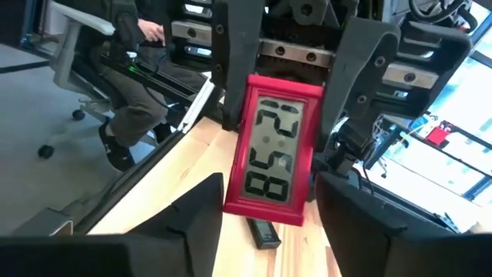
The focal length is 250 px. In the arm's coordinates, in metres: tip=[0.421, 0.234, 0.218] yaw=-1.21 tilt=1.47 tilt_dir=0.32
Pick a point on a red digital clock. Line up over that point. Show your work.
Red digital clock: pixel (270, 150)
Spot straight below the gripper: (275, 180)
Gap right in the picture: about -0.007 m
Gap up in the picture: about 0.002 m
Picture right, in the arm's axes = (cos(yaw), sin(yaw)) = (cos(-1.21), sin(-1.21)) = (0.353, -0.936)
Picture up, in the arm's axes = (-sin(yaw), cos(yaw)) = (0.936, 0.353)
Move = gap right * picture right + gap up * picture up = -0.007 * (0.353, -0.936) + 0.002 * (0.936, 0.353) = (-0.001, 0.007) m
Target = tip + move = (0.421, 0.234) + (-0.001, 0.007) = (0.420, 0.241) m
Distance to move = sqrt((-0.001)^2 + 0.007^2) = 0.007 m
Already lined up (within 0.02 m)? 0.007 < 0.02, so yes
